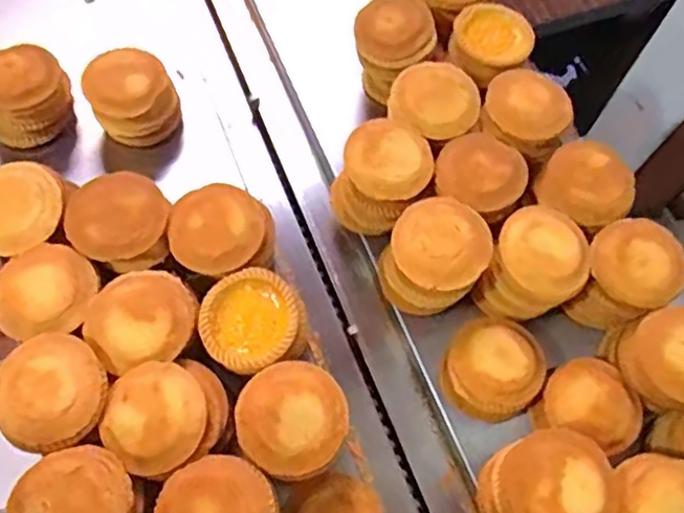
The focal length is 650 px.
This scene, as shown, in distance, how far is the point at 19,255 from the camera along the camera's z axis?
47.1 cm

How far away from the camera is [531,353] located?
50.1 cm

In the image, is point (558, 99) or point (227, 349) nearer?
point (227, 349)

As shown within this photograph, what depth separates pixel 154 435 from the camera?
16.34 inches

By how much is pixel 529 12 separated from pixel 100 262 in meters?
2.479

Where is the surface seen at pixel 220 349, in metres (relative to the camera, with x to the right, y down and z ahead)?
(-0.086, 0.066, 0.463)

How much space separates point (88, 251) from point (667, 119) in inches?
46.24

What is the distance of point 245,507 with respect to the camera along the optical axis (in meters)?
0.403

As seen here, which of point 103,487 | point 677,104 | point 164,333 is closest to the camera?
point 103,487

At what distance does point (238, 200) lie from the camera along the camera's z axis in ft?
1.588

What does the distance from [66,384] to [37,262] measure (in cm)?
10.1

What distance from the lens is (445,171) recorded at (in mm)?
525

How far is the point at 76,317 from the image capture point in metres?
0.454

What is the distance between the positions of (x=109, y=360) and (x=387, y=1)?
0.380 metres

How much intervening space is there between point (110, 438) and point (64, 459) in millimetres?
30

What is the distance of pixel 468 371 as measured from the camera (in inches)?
19.09

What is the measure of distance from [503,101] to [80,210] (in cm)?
35.3

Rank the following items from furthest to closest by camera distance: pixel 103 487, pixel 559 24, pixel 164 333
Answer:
pixel 559 24 → pixel 164 333 → pixel 103 487

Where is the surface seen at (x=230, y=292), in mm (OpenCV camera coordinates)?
(-81, 26, 473)

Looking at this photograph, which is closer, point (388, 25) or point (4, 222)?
point (4, 222)

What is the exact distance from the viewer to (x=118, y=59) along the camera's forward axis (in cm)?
56.5

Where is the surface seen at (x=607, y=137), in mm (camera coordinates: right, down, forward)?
(571, -256, 1403)
